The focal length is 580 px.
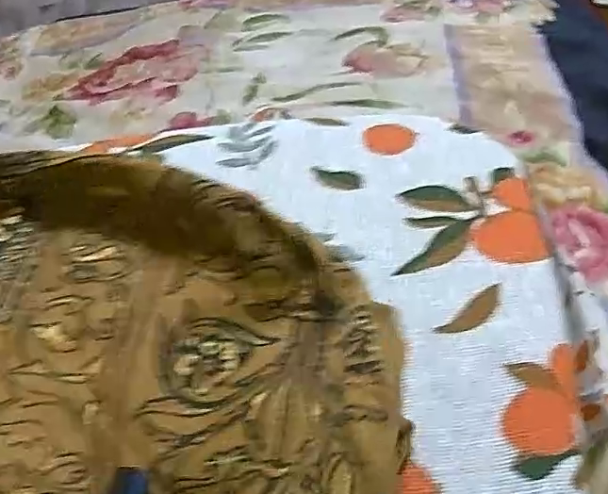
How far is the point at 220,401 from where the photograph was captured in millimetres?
146

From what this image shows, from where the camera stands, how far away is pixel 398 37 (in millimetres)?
927

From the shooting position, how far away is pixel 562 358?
146 millimetres

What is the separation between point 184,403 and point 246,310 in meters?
0.032

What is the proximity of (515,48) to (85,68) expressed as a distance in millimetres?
781

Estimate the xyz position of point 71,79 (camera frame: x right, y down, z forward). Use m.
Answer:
(-0.430, -0.331, 1.021)

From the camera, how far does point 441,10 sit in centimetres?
99.3

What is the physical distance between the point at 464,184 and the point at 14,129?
91.6 centimetres

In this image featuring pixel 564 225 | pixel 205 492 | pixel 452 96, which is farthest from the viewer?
pixel 452 96

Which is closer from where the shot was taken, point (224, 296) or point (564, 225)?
point (224, 296)

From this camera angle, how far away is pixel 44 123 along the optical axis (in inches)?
35.58

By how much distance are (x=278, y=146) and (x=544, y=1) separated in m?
1.043

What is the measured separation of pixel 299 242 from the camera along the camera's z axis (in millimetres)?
164

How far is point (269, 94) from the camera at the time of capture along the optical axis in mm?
836

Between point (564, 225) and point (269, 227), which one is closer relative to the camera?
point (269, 227)

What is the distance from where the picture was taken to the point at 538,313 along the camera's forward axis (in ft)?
0.517

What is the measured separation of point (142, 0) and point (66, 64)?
2.997ft

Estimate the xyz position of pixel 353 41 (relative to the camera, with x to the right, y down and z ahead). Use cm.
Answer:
(8.5, -34.4, 93.6)

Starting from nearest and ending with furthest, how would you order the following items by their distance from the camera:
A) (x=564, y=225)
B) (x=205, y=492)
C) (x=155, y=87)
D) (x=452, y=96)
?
(x=205, y=492) → (x=564, y=225) → (x=452, y=96) → (x=155, y=87)

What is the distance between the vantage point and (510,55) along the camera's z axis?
85.5 cm

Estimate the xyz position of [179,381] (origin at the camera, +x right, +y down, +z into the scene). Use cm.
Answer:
(-3.4, 3.6, 15.4)

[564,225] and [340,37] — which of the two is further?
[340,37]

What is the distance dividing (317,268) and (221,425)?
0.050 metres
